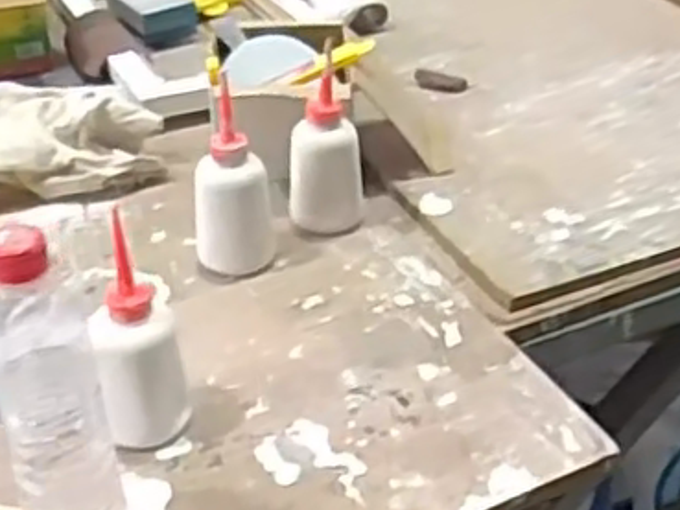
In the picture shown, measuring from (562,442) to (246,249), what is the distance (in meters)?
0.307

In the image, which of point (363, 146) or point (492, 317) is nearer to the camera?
point (492, 317)

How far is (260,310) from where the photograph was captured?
0.873m

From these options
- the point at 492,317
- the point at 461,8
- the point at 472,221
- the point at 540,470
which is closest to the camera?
the point at 540,470

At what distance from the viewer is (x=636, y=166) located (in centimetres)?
105.1

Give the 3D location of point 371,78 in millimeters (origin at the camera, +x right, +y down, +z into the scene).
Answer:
(29, -164, 1022)

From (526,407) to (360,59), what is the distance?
0.404 metres

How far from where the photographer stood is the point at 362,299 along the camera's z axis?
2.893ft

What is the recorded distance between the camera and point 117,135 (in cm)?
104.2

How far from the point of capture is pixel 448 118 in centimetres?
112.5

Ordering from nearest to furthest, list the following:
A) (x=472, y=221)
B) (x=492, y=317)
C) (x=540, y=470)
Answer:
(x=540, y=470) < (x=492, y=317) < (x=472, y=221)

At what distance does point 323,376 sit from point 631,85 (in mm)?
578

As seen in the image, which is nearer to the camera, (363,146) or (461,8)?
(363,146)

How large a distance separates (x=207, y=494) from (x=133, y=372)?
92 mm

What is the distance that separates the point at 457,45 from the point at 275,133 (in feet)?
1.309

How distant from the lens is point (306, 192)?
3.098 ft

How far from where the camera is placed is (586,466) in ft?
2.389

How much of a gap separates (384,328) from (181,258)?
194mm

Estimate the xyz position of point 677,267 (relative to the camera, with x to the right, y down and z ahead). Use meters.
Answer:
(0.295, 0.011, 0.953)

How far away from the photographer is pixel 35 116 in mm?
1034

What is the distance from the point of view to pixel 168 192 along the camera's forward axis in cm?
101.5

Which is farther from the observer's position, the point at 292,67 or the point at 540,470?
the point at 292,67

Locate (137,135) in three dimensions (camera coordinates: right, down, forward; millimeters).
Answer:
(-190, -112, 1039)
